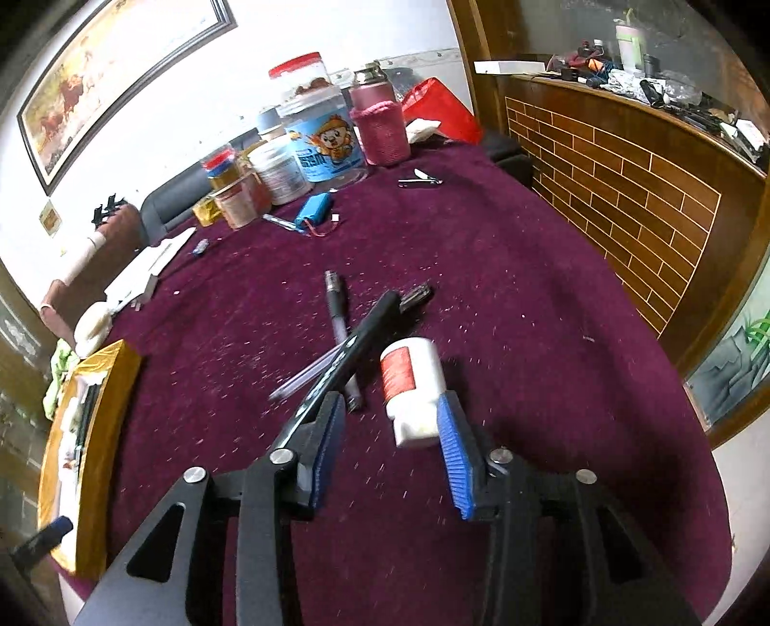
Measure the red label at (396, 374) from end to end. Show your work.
Physical size ~ 2.4 cm
Opposite edges: (392, 351), (400, 393)
Size in pixels = sqrt((400 - 392)**2 + (393 - 351)**2) = 43 px
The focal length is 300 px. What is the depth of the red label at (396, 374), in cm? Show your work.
Depth = focal length * physical size / size in pixels = 300 * 2.4 / 43 = 16.7 cm
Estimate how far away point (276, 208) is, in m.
0.449
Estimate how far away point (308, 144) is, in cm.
35.8
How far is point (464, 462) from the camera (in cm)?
7.7
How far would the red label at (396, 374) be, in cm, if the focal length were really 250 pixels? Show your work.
Depth = focal length * physical size / size in pixels = 250 * 2.4 / 43 = 14.0 cm
